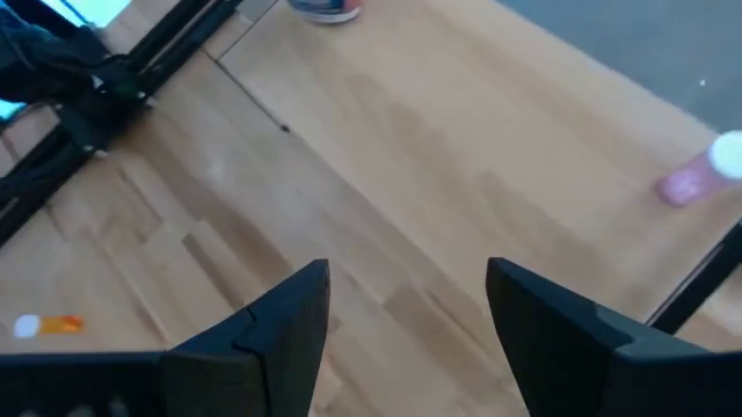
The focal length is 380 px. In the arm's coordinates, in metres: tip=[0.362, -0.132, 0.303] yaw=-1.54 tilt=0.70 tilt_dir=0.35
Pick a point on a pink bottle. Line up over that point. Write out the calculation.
Pink bottle: pixel (710, 173)
Spot straight below the gripper: (463, 310)
Offset right in the image ≈ 0.142 m
Offset up in the image ≈ 0.064 m
Image right, in the arm's axes = (cos(yaw), sin(yaw)) = (cos(-1.54), sin(-1.54)) = (0.031, -1.000)
Image up, in the arm's axes = (-sin(yaw), cos(yaw)) = (1.000, 0.031)
Move = offset right × image right + offset up × image up = 0.142 × (0.031, -1.000) + 0.064 × (1.000, 0.031) = (0.068, -0.140) m
Goal = tip + move = (0.362, -0.132) + (0.068, -0.140) = (0.430, -0.272) m
Length of the move = √(0.068² + (-0.140)²) = 0.156 m
Lined up to begin with (within 0.02 m)? 0.156 ≥ 0.02, so no
